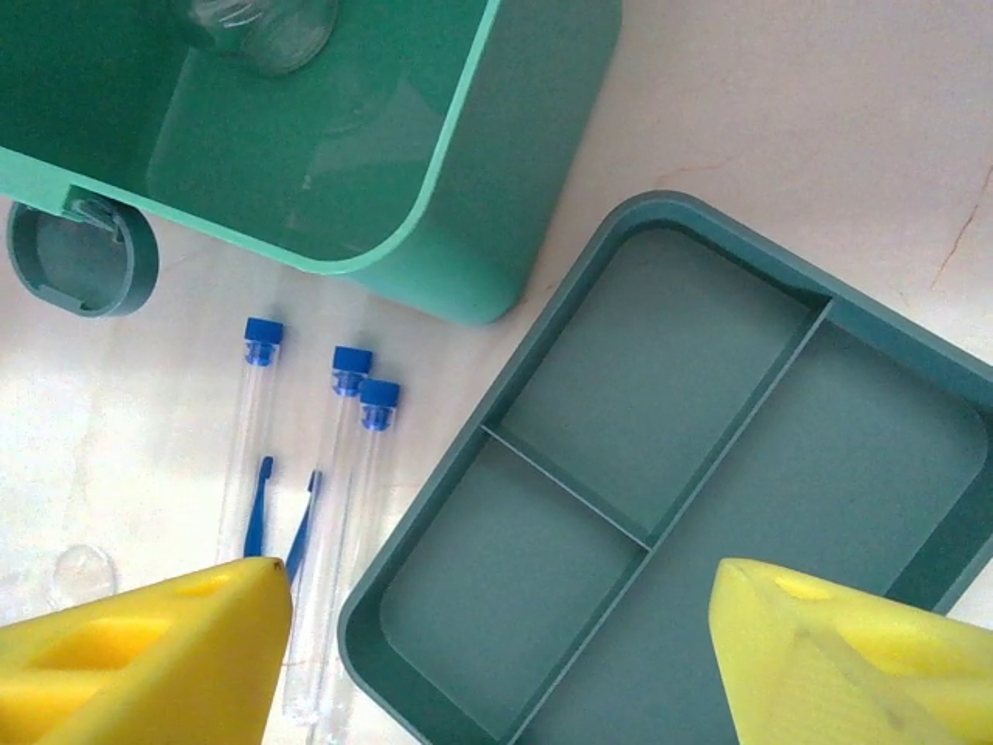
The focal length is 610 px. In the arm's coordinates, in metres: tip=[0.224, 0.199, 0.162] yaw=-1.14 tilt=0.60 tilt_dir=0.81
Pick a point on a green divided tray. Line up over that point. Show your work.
Green divided tray: at (708, 402)
Spot straight below the gripper: (590, 495)
Offset right in the image ≈ 0.043 m
Offset up in the image ≈ 0.034 m
Image right, in the arm's axes = (cos(yaw), sin(yaw)) = (cos(-1.14), sin(-1.14)) = (0.418, -0.909)
Image up, in the arm's axes = (-sin(yaw), cos(yaw)) = (0.909, 0.418)
Move = offset right × image right + offset up × image up = 0.043 × (0.418, -0.909) + 0.034 × (0.909, 0.418) = (0.049, -0.025) m
Goal = tip + move = (0.224, 0.199) + (0.049, -0.025) = (0.273, 0.174) m
Length of the move = √(0.049² + (-0.025)²) = 0.055 m
Already lined up (within 0.02 m)? 0.055 ≥ 0.02, so no
